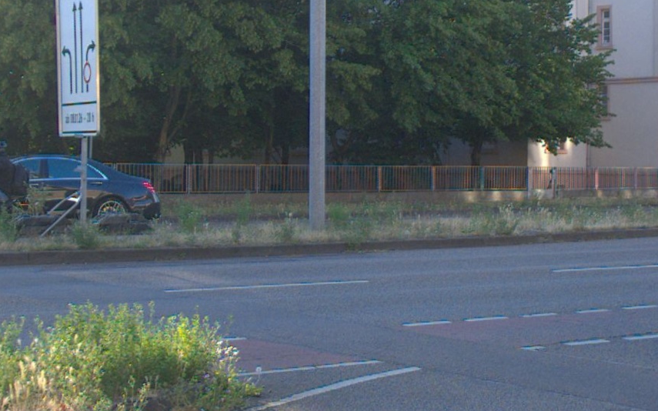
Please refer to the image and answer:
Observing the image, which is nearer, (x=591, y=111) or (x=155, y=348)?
(x=155, y=348)

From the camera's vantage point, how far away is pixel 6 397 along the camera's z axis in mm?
6643

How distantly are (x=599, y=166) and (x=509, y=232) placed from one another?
1333 inches

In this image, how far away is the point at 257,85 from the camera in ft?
131

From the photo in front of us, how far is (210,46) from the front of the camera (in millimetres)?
35073

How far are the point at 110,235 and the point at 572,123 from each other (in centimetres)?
2918

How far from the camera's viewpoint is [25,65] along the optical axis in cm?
3368

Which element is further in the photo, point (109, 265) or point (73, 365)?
point (109, 265)

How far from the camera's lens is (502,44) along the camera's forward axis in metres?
40.1

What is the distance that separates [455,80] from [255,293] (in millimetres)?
25251

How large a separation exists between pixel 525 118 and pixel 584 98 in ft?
17.7

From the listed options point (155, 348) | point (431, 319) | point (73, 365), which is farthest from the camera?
point (431, 319)

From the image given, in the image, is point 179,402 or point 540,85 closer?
point 179,402

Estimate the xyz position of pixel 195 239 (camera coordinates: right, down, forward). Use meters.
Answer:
(-1.90, 0.47, 17.85)

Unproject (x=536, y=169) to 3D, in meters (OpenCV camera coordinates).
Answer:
(8.61, -1.43, 51.36)

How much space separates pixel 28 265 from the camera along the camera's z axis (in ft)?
53.1

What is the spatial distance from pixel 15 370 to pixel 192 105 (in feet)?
103

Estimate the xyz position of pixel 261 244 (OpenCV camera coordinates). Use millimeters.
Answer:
(-973, 539, 18104)

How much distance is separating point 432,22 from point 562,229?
16.5 m

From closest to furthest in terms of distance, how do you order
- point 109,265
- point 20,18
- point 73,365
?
point 73,365 → point 109,265 → point 20,18

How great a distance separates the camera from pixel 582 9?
53.6m

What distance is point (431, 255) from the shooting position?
18.1 meters

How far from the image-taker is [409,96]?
37191mm
